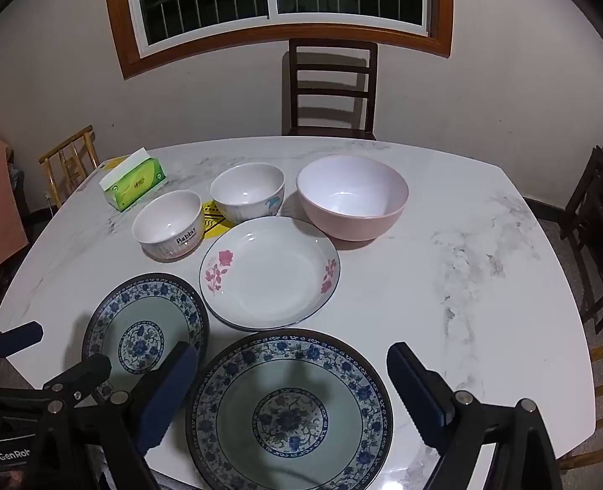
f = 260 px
Estimate the camera's range to the spot at (x=395, y=74). [cm] Just the number.
Answer: 90.7
Estimate the camera's range to the spot at (x=448, y=224). [cm] Just the number.
Answer: 39.3
Estimate the camera's range to the spot at (x=366, y=89). [cm] Just the number.
Answer: 98.4
Estimate the camera's range to the spot at (x=346, y=389). [cm] Just the number.
Answer: 22.2
